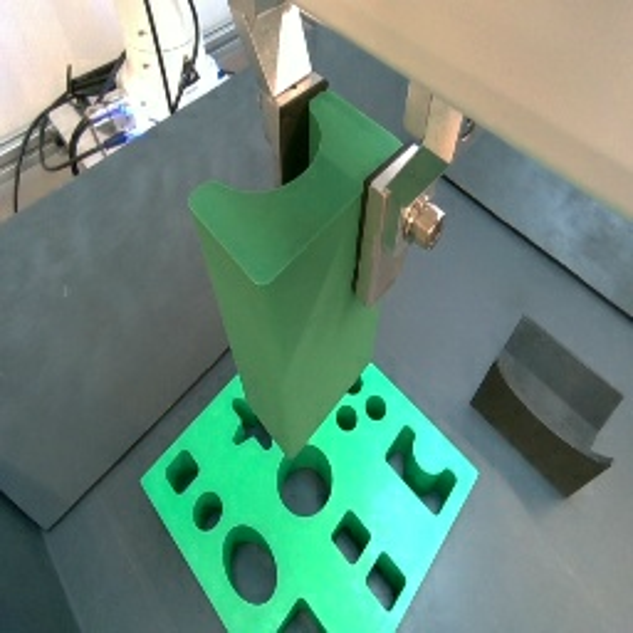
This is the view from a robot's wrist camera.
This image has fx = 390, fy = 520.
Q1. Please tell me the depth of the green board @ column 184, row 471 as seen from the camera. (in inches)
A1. roughly 15.5 inches

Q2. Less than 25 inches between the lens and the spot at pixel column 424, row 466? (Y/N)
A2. Y

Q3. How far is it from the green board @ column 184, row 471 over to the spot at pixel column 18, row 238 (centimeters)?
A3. roughly 21.4 centimeters

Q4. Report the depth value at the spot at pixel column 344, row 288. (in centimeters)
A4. roughly 13.4 centimeters

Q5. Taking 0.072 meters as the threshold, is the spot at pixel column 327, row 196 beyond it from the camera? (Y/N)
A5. Y

